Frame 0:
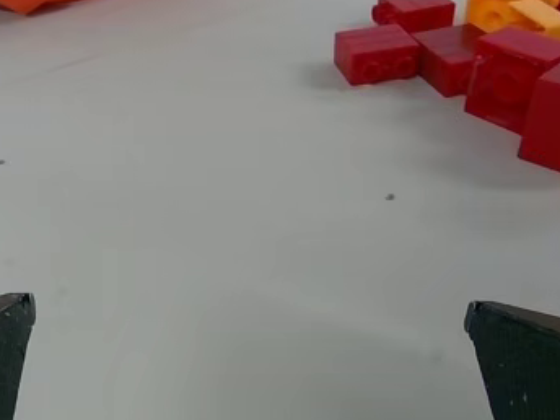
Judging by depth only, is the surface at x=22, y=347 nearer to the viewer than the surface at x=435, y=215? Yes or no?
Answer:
yes
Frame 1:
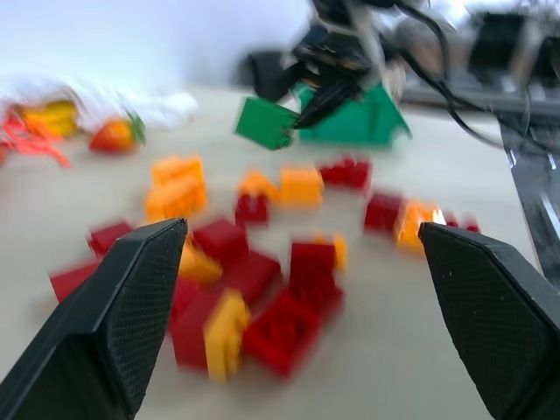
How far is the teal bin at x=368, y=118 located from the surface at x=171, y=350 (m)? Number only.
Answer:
0.458
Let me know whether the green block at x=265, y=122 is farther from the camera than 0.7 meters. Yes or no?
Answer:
no
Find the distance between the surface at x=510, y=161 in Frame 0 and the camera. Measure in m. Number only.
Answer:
0.254
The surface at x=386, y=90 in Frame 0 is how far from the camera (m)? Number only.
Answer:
0.307
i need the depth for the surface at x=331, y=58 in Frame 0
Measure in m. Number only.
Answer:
0.339
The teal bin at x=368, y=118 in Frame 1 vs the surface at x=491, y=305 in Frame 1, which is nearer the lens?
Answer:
surface at x=491, y=305 in Frame 1
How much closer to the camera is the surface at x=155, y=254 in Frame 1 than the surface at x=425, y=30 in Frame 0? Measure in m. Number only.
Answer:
0.270
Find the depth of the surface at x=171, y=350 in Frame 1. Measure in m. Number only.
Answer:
0.198
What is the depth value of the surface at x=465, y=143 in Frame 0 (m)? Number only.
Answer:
0.267
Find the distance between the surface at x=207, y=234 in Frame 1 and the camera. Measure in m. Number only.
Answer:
0.251
